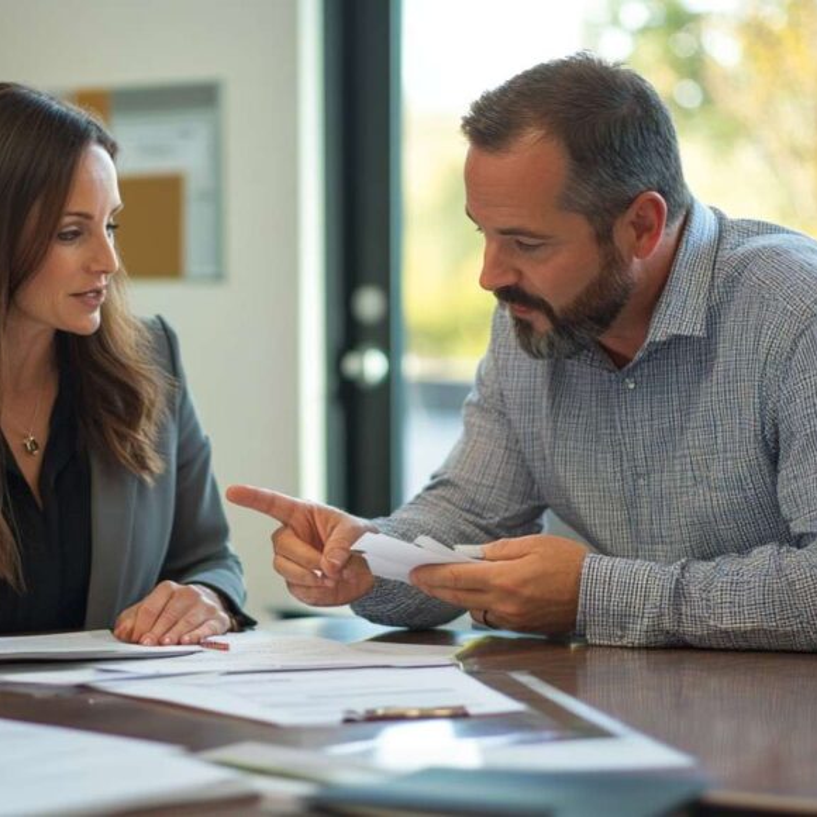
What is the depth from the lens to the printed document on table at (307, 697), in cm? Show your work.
Edges: (112, 694), (478, 680)
Physical size across the view ≈ 30.0 cm
Apparent size = √((478 - 112)² + (694 - 680)²) = 366 px
Focal length ≈ 1740 px
Distance from the camera = focal length × physical size / apparent size = 1740 × 30.0 / 366 = 142.6 cm
